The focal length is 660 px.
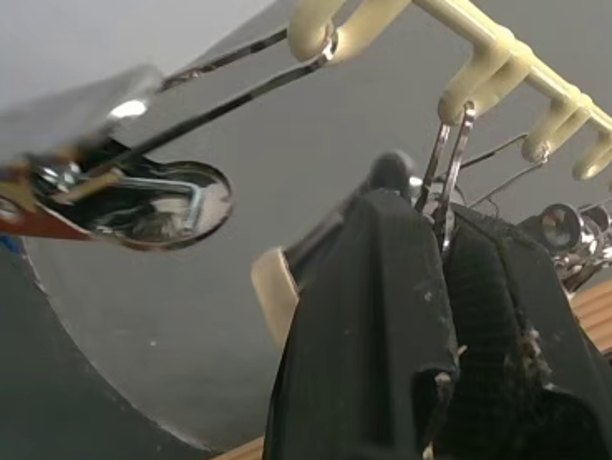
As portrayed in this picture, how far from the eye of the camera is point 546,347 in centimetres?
6.6

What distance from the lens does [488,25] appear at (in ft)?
0.393

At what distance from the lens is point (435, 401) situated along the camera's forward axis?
0.063 metres

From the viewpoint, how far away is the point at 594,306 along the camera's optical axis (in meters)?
0.472

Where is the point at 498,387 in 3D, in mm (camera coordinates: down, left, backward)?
(16, -20, -67)

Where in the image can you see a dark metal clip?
[446,155]

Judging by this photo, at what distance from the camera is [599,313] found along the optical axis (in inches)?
18.28

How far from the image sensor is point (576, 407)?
0.203 feet

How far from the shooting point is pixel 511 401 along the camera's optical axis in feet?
0.213

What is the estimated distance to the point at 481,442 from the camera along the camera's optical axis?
0.067 meters
